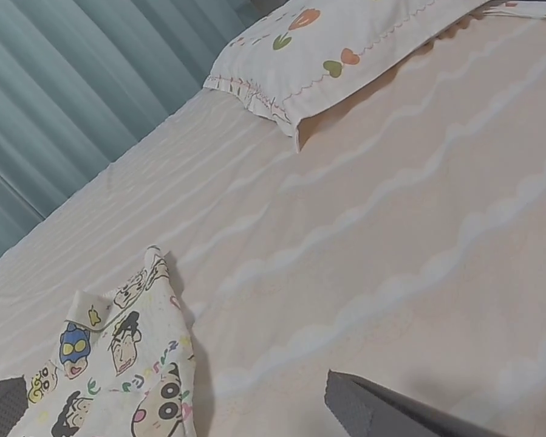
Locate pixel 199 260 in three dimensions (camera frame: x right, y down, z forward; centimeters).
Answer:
(-6.8, 4.0, 29.1)

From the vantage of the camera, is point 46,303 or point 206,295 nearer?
point 206,295

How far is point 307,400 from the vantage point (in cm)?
15.1

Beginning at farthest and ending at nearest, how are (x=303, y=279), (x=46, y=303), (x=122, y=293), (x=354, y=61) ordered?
1. (x=46, y=303)
2. (x=354, y=61)
3. (x=122, y=293)
4. (x=303, y=279)

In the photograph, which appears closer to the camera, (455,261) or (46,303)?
(455,261)

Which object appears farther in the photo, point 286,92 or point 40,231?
point 40,231

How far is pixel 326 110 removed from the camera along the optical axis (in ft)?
1.244

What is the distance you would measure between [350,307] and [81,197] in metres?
1.085

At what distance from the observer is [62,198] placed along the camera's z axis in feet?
4.638

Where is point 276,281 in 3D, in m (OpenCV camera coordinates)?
(0.003, 0.044, 0.226)

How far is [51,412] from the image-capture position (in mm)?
200

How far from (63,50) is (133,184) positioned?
1039mm

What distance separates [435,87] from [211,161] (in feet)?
1.033

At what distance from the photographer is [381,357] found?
0.152 meters

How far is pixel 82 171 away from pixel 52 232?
0.667 meters

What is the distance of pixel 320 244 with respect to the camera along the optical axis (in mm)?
233

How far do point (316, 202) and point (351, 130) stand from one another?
105mm

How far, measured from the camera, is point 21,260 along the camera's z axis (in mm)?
838

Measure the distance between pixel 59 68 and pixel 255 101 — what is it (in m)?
1.255

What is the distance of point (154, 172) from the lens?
63.1 centimetres

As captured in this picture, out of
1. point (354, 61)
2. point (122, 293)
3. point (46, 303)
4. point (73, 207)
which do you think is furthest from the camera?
point (73, 207)

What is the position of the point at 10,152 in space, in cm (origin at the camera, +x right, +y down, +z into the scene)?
(-131.8, -36.6, 122.0)

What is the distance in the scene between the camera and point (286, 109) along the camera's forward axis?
13.60 inches
